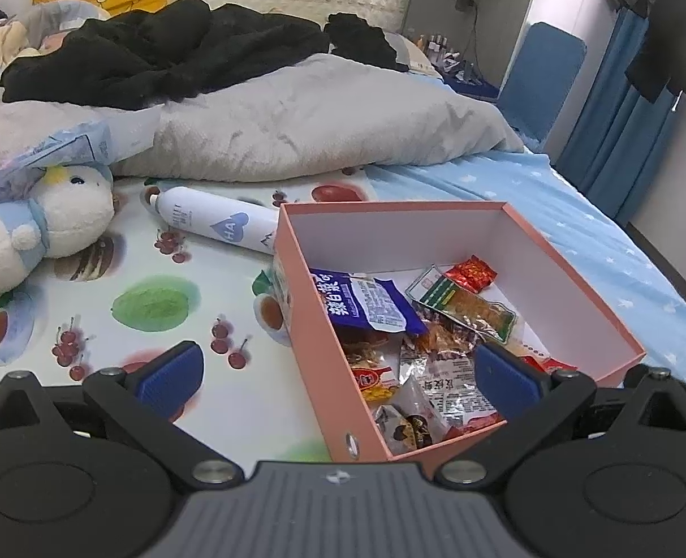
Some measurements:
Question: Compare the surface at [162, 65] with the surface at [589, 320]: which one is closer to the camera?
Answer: surface at [589, 320]

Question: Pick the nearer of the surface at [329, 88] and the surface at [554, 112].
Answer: surface at [329, 88]

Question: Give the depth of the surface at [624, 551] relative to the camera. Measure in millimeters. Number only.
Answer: 38

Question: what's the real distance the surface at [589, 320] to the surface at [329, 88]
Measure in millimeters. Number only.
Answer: 690

